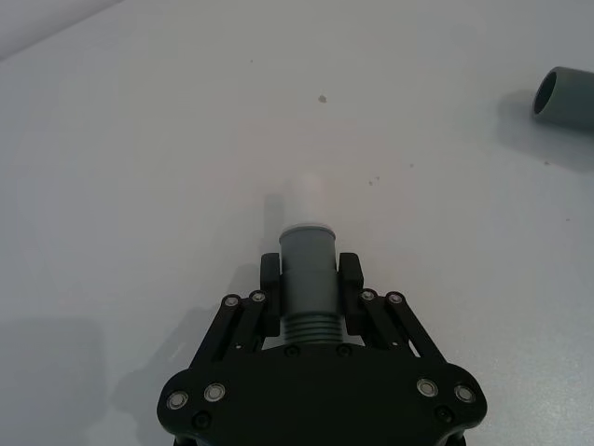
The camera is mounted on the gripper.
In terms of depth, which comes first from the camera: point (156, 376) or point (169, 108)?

point (156, 376)

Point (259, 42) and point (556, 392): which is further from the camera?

point (259, 42)

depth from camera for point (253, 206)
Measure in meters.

about 0.201 m

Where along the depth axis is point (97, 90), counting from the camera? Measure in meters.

about 0.232 m

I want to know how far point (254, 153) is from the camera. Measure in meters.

about 0.217 m

